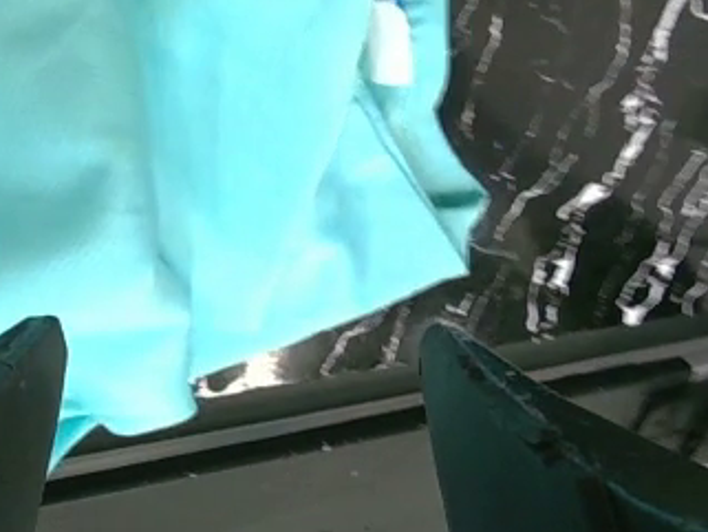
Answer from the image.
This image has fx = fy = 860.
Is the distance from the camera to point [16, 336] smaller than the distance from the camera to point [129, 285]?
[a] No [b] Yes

[b]

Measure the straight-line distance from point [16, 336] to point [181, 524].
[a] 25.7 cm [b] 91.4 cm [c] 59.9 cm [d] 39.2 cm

[a]

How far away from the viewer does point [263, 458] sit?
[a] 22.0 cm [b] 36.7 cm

[b]

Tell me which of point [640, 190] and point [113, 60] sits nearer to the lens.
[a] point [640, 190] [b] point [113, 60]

[b]

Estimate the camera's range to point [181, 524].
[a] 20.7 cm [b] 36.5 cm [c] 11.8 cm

[b]

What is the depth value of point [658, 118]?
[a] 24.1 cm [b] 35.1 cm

[b]

